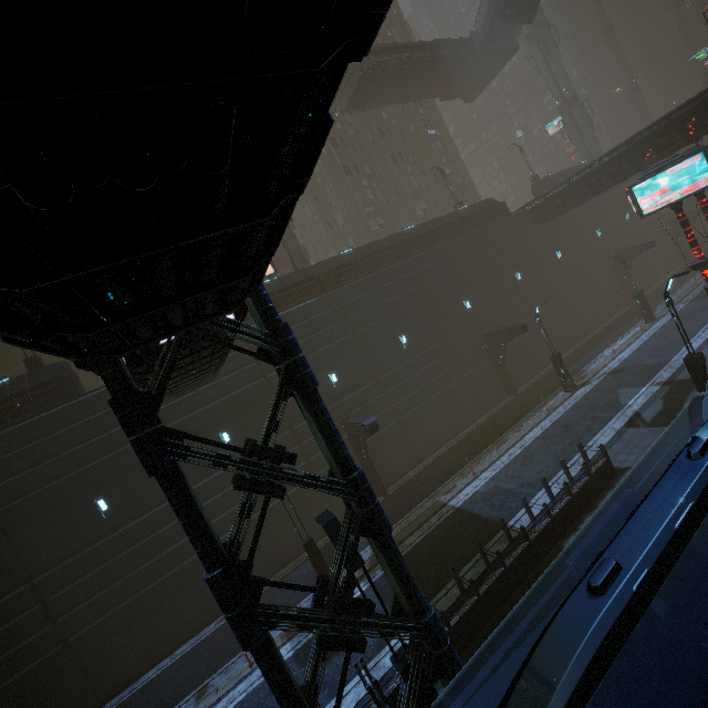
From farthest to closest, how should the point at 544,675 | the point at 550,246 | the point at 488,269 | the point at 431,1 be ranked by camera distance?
the point at 431,1
the point at 550,246
the point at 488,269
the point at 544,675

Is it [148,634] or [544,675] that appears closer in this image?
[544,675]

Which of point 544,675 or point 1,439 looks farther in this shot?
point 1,439

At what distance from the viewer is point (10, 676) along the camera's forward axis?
13719mm

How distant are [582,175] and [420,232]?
11751 millimetres

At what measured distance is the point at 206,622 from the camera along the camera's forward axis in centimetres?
1648

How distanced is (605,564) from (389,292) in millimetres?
19873

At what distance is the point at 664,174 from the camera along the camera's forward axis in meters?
14.8

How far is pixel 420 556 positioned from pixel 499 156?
253 feet

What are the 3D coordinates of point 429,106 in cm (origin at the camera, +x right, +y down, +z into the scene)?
(916, -2990, 4281)

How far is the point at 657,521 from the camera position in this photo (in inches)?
175

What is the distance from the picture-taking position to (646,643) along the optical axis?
498 cm

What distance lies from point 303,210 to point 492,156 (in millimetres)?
50826

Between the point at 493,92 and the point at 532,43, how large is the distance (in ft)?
89.5

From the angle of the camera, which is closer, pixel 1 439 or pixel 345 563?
pixel 345 563

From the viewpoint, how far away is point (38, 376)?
1593cm

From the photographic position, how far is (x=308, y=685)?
6312mm

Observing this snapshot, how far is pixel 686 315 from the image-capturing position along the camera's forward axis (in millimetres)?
24031

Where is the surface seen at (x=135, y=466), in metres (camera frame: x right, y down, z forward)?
(-10.07, 5.17, 16.31)

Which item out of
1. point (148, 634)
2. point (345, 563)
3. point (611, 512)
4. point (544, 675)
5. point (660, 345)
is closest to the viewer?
point (544, 675)

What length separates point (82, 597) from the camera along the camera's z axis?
14734 mm

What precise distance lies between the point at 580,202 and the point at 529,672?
30895mm

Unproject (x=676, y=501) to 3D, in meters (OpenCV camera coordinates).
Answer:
(4.17, 1.91, 4.58)
